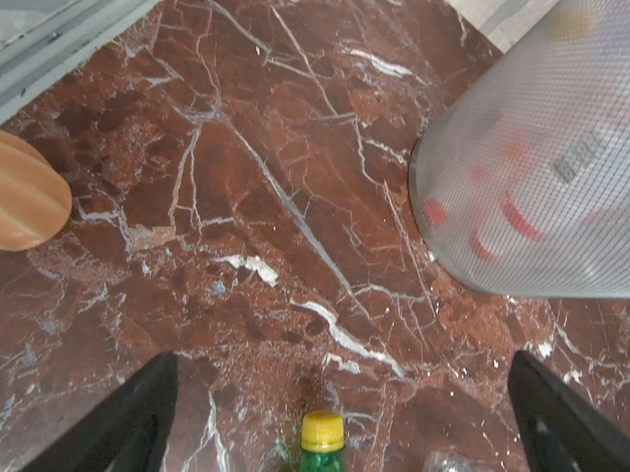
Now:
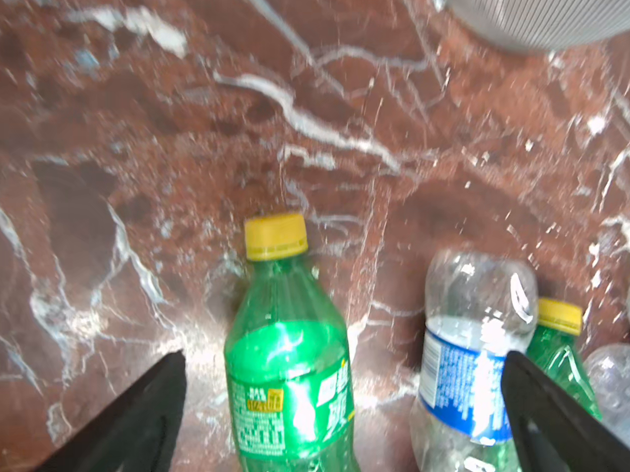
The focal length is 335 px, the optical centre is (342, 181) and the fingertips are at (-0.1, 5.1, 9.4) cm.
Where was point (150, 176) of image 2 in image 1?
[239, 370]
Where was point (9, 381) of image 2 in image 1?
out of view
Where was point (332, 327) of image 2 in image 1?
out of view
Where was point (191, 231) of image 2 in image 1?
[257, 417]
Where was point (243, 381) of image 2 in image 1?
out of view
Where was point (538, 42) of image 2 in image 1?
[496, 290]
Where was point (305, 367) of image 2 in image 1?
out of view
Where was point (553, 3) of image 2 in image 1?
[501, 277]
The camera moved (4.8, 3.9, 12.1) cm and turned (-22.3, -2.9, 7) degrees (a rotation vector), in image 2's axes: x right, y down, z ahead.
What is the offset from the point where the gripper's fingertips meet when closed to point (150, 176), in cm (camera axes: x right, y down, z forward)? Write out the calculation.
Same point in image 1: (239, 370)
Lens distortion: small
Without the rotation = (239, 370) rotated by (22.3, 2.9, -7) degrees = (282, 230)
Parallax in x = 282 − 150 = 132 px
Pixels from centre = 282 − 342 = -60 px
Depth = (focal length × move right − pixels from centre × move ahead) ÷ parallax = (335 × 4.8 − (-60) × 12.1) ÷ 132 = (1608 − (-726)) ÷ 132 = 2334 ÷ 132 = 17.7 cm
Right of the camera = (x − centre x) × depth ÷ focal length = (150 − 342) × 17.7 ÷ 335 = -10.1 cm
Down from the camera = (y − centre y) × depth ÷ focal length = (176 − 181) × 17.7 ÷ 335 = -0.3 cm
Offset = (right, down, depth) − fingertips = (-10.1, -0.3, 17.7) − (-0.1, 5.1, 9.4) = (-10.0, -5.4, 8.3) cm
Between the fingers? no
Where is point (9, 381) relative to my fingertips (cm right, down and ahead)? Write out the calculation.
Same point in image 1: out of view, so can't triangulate
Depth by eye ≈ 16.0 cm
Right of the camera ≈ -15.9 cm
Down from the camera ≈ 8.9 cm
Offset = (right, down, depth) − fingertips = (-15.9, 8.9, 16.0) − (-0.1, 5.1, 9.4) = (-15.8, 3.8, 6.6) cm
Between the fingers? no
